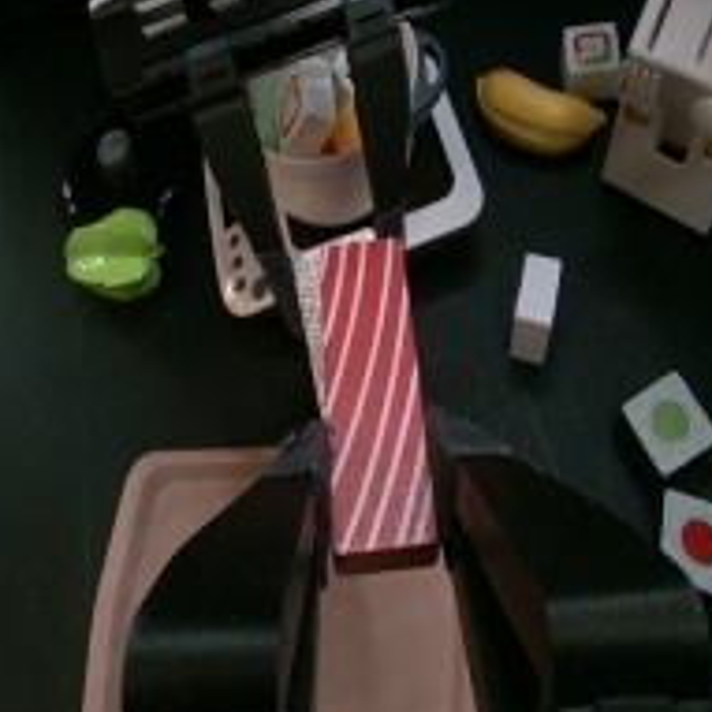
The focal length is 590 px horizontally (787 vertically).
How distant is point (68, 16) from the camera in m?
0.654

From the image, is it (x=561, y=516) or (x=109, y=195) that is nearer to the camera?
(x=561, y=516)

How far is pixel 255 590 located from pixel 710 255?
0.409 metres

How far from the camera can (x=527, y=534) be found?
8.7 centimetres

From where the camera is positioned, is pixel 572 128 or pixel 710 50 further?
pixel 572 128

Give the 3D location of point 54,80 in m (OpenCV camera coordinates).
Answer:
(-0.320, -0.219, 0.618)

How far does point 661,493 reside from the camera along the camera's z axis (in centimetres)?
33.2

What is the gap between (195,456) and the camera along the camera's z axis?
1.253ft

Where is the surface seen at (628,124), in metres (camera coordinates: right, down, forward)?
(0.179, -0.114, 0.387)

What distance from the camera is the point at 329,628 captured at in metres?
0.324

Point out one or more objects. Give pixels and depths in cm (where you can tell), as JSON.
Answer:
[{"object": "banana", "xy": [546, 106], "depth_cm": 43.8}, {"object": "pink tray", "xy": [385, 691], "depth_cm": 30.4}, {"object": "green pepper", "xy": [117, 255], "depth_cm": 44.0}, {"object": "salmon", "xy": [374, 404]}, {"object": "small white block", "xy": [538, 303], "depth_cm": 35.9}]

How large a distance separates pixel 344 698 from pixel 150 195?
332mm

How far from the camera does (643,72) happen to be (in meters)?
0.355

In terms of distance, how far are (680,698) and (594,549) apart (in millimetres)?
17

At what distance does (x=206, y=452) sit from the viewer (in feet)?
1.256

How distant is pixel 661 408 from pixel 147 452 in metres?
0.325

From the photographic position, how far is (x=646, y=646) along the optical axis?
2.80 inches

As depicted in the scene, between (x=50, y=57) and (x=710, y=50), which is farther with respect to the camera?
(x=50, y=57)
